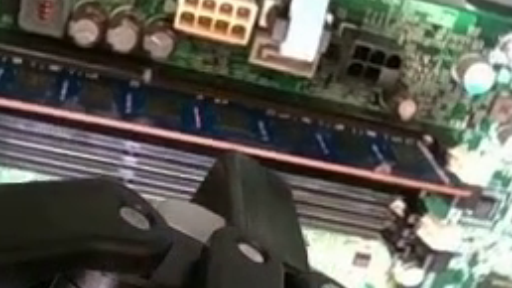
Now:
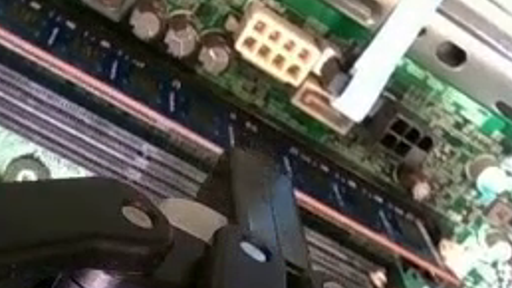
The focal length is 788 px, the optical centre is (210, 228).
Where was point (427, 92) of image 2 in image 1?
[385, 10]
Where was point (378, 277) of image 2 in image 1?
[396, 205]
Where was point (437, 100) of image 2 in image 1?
[398, 15]
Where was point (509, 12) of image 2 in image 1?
out of view
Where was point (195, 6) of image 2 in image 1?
out of view
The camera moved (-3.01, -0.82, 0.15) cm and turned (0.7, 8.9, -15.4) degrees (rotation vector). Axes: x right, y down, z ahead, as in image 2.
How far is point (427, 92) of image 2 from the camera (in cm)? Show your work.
Match in image 1: (385, 10)
Lens distortion: small
With the camera's turn undone = (385, 10) rotated by (-0.7, -8.9, 15.4) degrees = (309, 62)
Disparity in x = 309 − 427 = -118 px
Pixels from centre = 309 − 210 = 99 px
Depth = (focal length × move right − pixels from centre × move ahead) ÷ disparity = (788 × (-3.01) − 99 × 0.15) ÷ (-118) = (-2371.88 − 14.85) ÷ (-118) = -2386.73 ÷ (-118) = 20.2 cm
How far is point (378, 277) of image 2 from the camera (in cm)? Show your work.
Match in image 1: (396, 205)
Lens distortion: small
With the camera's turn undone = (396, 205) rotated by (-0.7, -8.9, 15.4) degrees = (270, 248)
Disparity in x = 270 − 378 = -108 px
Pixels from centre = 270 − 210 = 60 px
Depth = (focal length × move right − pixels from centre × move ahead) ÷ disparity = (788 × (-3.01) − 60 × 0.15) ÷ (-108) = (-2371.88 − 9) ÷ (-108) = -2380.88 ÷ (-108) = 22.0 cm
